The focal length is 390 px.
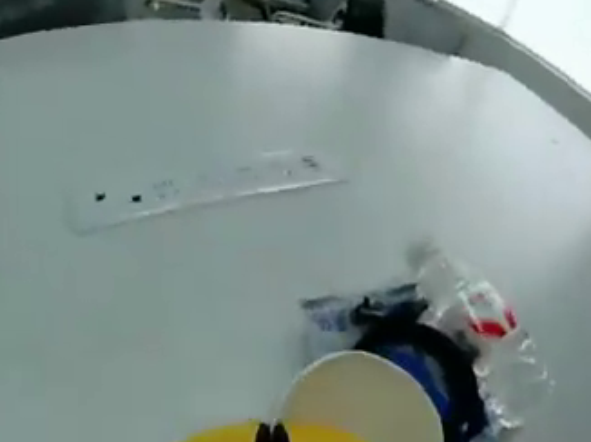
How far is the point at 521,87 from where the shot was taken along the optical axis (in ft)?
3.523

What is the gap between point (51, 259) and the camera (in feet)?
0.856

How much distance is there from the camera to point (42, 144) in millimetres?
357

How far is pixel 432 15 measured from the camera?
1.982 meters

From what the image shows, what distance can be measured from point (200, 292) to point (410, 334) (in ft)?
0.520

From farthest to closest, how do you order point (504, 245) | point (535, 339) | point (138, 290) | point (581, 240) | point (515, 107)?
1. point (515, 107)
2. point (581, 240)
3. point (504, 245)
4. point (535, 339)
5. point (138, 290)

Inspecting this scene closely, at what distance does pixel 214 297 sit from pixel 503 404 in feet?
0.816

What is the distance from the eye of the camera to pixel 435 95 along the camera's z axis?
0.715 meters

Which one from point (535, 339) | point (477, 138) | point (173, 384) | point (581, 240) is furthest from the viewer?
point (477, 138)

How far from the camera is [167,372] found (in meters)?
0.226

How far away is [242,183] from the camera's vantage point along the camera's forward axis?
37.5 cm

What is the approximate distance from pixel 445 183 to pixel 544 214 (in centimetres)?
18.9

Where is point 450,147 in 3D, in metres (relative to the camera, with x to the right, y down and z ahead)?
(0.238, -0.114, 0.552)

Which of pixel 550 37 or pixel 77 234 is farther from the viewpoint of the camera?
pixel 550 37

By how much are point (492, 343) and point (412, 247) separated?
136 mm

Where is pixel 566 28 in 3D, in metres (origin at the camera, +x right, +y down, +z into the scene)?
(1.544, -1.119, 1.578)

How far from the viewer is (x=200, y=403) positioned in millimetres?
217

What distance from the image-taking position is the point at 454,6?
214.3 centimetres

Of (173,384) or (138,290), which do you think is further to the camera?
(138,290)

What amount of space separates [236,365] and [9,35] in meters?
0.895

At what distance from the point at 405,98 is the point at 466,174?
216 millimetres

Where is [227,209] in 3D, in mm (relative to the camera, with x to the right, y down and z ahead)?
(-62, -11, 345)

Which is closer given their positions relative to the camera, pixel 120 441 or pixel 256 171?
pixel 120 441
